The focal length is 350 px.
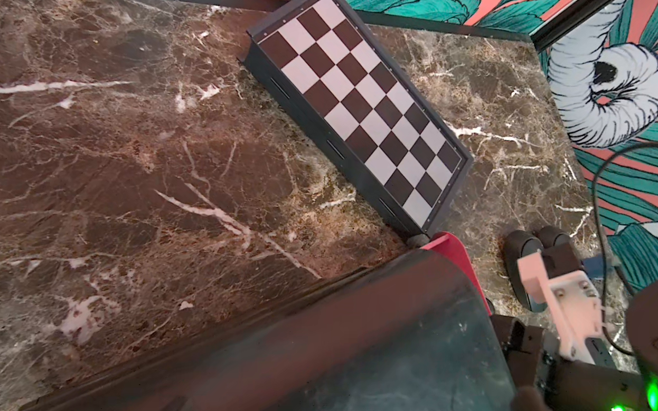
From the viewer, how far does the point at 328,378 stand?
0.120 metres

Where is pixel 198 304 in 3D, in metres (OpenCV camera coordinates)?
(-0.099, 0.071, 0.278)

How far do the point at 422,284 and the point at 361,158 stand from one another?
7.71 inches

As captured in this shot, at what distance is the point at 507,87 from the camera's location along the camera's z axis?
546 millimetres

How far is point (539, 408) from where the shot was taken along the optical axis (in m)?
0.080

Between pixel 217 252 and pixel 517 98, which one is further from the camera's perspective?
pixel 517 98

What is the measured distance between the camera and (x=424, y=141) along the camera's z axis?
0.378 meters

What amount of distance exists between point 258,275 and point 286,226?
48mm

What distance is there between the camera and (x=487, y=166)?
47.1 cm

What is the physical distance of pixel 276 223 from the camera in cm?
32.1

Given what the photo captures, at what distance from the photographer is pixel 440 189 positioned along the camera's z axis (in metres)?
0.369

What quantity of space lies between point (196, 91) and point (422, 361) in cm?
28.6

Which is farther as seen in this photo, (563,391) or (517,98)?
(517,98)

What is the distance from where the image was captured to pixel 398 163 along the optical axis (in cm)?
35.4

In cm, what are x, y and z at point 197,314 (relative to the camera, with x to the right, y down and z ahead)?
(-9.9, 7.7, 27.5)

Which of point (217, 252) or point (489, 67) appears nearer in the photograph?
point (217, 252)

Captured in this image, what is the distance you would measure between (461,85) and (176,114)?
1.238 feet

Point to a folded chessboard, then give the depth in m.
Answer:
(359, 104), 0.352 m
